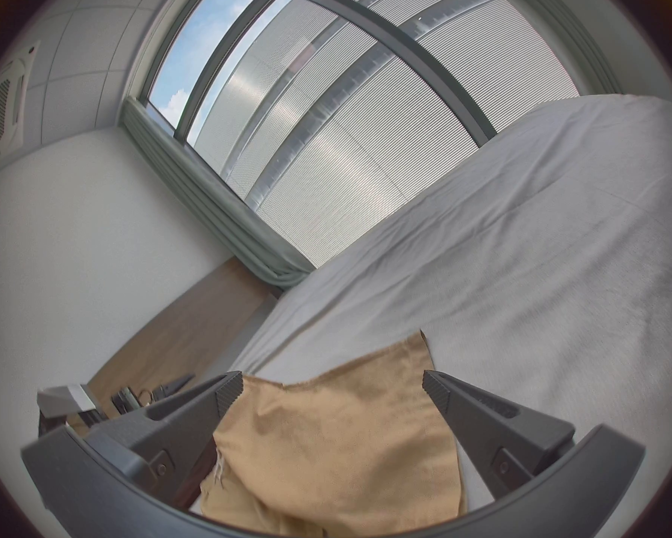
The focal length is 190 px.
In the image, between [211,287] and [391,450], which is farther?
[211,287]

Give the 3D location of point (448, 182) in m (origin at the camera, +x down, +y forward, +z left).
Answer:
(-0.337, 0.660, -0.435)

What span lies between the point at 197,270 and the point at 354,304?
3.791ft

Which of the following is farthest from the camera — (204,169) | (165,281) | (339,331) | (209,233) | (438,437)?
(209,233)

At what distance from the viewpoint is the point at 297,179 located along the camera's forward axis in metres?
1.160

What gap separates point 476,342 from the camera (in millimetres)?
168

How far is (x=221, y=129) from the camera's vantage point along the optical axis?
1.090 metres

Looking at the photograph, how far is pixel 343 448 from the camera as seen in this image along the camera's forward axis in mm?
153

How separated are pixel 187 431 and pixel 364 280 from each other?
1.683ft

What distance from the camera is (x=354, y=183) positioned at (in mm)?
1089

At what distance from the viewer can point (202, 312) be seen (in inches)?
38.24

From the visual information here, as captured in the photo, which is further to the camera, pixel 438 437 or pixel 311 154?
pixel 311 154

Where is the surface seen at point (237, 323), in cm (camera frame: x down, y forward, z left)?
(33.0, 109.2, 60.5)

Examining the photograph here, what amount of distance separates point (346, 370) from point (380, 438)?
14.6cm

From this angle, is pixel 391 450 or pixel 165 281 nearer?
pixel 391 450

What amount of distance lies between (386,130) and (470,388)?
1.181m

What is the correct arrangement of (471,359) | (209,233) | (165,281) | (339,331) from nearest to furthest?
(471,359), (339,331), (165,281), (209,233)

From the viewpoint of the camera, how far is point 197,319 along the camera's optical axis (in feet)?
3.042

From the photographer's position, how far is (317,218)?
4.112ft

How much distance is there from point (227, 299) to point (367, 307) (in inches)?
41.55

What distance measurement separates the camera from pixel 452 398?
6.3cm

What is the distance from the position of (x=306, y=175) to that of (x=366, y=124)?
1.515ft

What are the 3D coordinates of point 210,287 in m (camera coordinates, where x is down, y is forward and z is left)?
(0.109, 1.089, 0.791)
